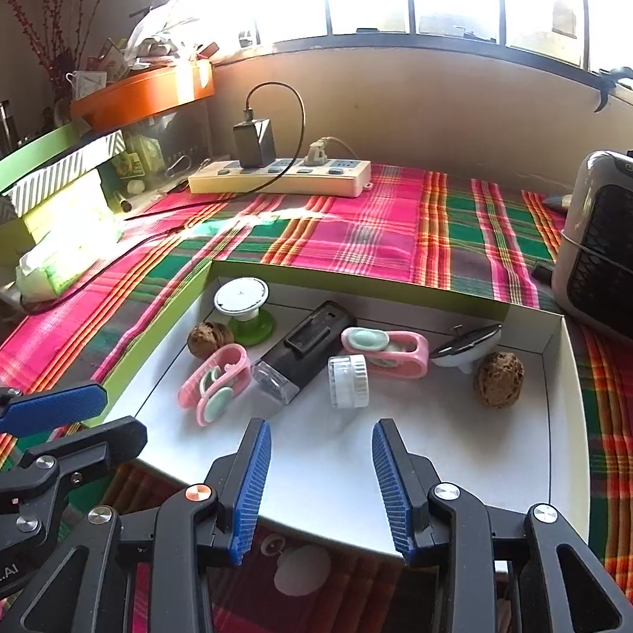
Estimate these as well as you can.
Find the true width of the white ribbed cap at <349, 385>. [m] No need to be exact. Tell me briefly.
roughly 0.02 metres
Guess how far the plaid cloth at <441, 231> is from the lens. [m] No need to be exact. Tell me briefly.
Close to 0.31 metres.
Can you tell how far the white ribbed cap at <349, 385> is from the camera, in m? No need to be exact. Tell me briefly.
Maybe 0.16 metres.
